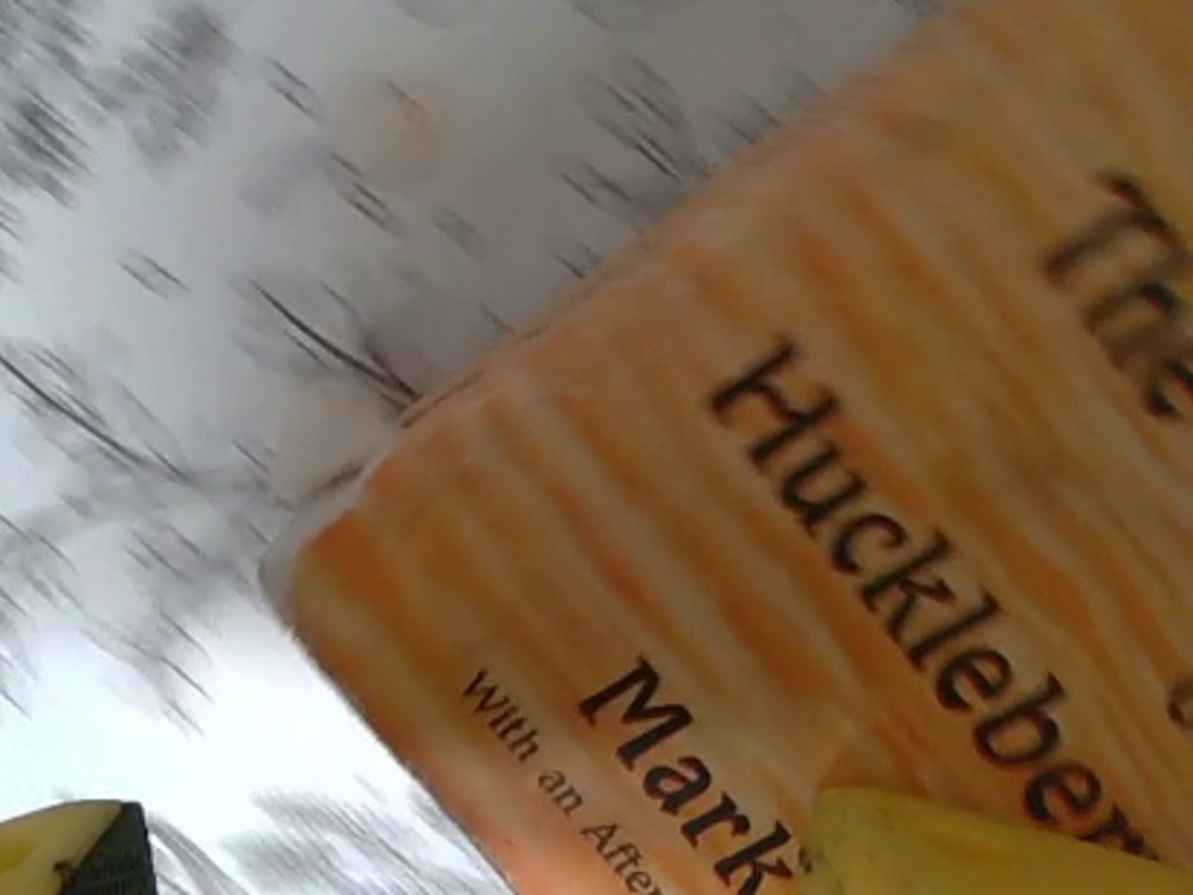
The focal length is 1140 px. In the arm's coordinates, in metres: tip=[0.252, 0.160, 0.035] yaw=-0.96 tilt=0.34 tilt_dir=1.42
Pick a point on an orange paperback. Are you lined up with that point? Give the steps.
Orange paperback: pixel (922, 476)
Spot straight below the gripper: (480, 847)
Error right in the picture ≈ 0.033 m
Error up in the picture ≈ 0.033 m
Picture right, in the arm's axes = (cos(yaw), sin(yaw)) = (cos(-0.96), sin(-0.96)) = (0.574, -0.819)
Picture up, in the arm's axes = (-sin(yaw), cos(yaw)) = (0.819, 0.574)
Move = error right × picture right + error up × picture up = 0.033 × (0.574, -0.819) + 0.033 × (0.819, 0.574) = (0.046, -0.008) m
Goal = tip + move = (0.252, 0.160) + (0.046, -0.008) = (0.298, 0.152) m
Length of the move = √(0.046² + (-0.008)²) = 0.047 m
Lined up (within 0.02 m)? 0.047 ≥ 0.02, so no
